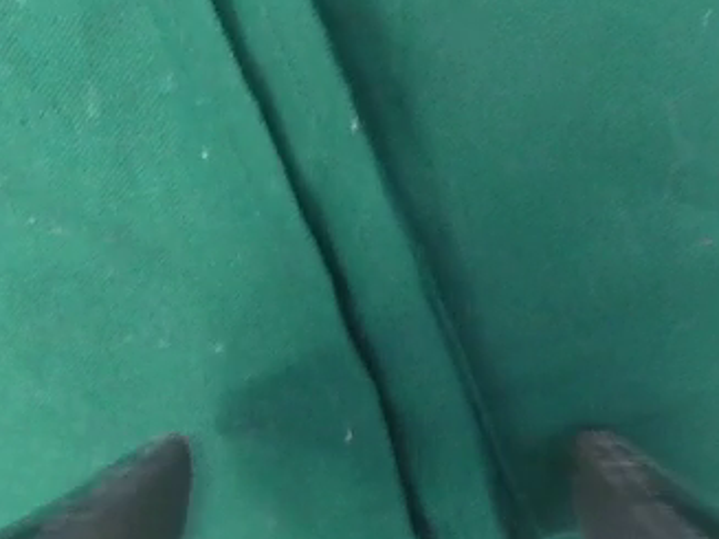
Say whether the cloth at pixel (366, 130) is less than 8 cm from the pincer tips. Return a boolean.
True
